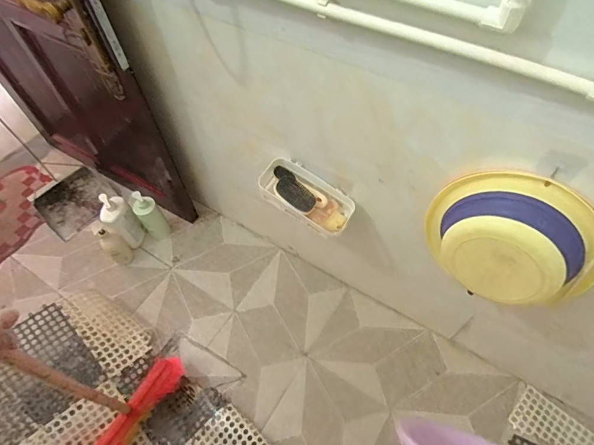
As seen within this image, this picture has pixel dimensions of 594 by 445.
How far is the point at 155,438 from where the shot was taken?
1.124m

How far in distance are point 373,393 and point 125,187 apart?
1179mm

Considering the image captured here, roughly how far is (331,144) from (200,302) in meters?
0.771

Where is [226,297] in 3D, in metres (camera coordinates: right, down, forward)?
(-0.250, 0.266, 1.369)

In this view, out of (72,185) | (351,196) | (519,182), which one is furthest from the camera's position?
(72,185)

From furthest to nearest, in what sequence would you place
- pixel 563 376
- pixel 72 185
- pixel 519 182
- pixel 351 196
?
1. pixel 72 185
2. pixel 563 376
3. pixel 351 196
4. pixel 519 182

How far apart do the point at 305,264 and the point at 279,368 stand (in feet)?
1.215

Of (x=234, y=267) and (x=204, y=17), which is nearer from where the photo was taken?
(x=204, y=17)

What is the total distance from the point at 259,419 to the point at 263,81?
0.943m

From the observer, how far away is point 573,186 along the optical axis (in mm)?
617

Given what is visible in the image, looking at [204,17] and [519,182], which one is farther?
[204,17]

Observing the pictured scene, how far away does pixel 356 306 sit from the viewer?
4.257 feet

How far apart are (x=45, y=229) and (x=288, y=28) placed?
129.9cm

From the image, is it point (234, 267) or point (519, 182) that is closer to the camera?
point (519, 182)

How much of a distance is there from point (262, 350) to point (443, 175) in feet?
2.669

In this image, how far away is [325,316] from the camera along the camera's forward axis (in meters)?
1.289

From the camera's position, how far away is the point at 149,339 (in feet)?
4.042

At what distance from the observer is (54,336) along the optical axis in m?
1.119

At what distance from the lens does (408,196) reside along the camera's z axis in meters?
0.847

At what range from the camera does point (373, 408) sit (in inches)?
45.28

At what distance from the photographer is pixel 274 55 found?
32.91 inches

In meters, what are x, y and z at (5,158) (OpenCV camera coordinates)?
(-1.262, -0.277, 1.681)

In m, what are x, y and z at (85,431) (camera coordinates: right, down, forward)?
(-0.574, 0.569, 1.055)
